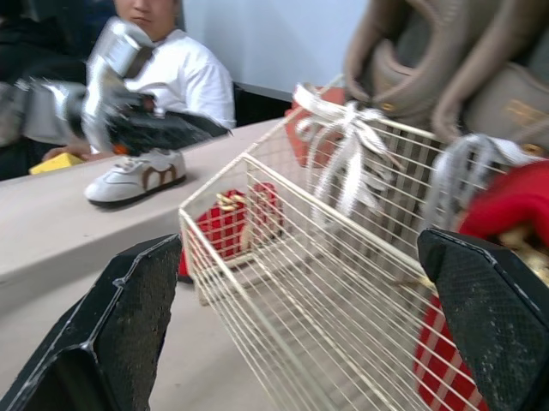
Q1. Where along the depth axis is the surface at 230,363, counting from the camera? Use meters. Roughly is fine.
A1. about 0.27 meters

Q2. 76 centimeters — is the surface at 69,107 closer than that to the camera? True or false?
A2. true

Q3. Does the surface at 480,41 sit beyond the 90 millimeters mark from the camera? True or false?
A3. true

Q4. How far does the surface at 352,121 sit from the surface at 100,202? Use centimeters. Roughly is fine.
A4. about 41 centimeters

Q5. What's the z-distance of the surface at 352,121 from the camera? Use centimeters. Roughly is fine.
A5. about 25 centimeters

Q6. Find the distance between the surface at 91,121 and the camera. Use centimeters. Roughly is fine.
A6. about 30 centimeters

